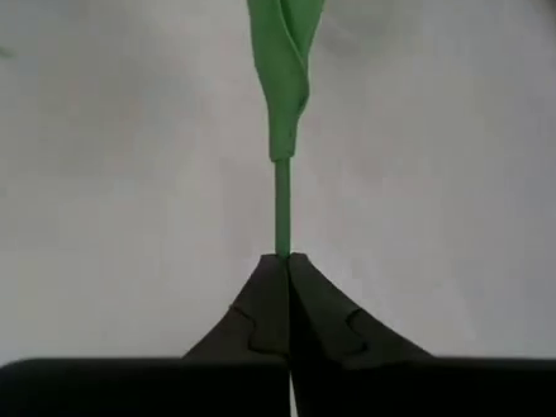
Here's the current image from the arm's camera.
1. Which one is less deep in the scene, the spot at 12,331 or the spot at 260,109? Use a full sentence.
Of the spot at 260,109 and the spot at 12,331, the one nearer the lens is the spot at 12,331.
2. I'd like the distance from the camera to the spot at 433,52. Use a full sentence.
From where the picture was taken, the spot at 433,52 is about 0.262 m away.
3. The spot at 310,198 to the spot at 433,52, how far? Use a full sentence.
distance from the spot at 310,198 to the spot at 433,52 is roughly 0.126 m
